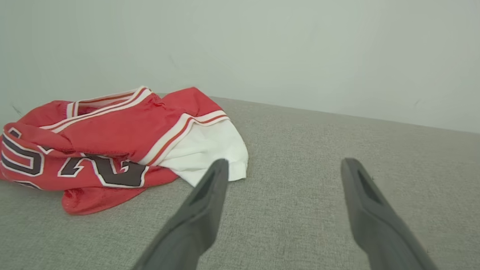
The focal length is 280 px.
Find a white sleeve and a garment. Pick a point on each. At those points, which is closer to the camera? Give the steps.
White sleeve: pixel (210, 142), depth ≈ 32.0 cm
Garment: pixel (89, 148), depth ≈ 25.7 cm
Compare the depths: 25.7 < 32.0
Answer: garment
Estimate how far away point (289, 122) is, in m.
0.431
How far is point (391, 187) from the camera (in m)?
0.304
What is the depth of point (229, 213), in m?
0.256
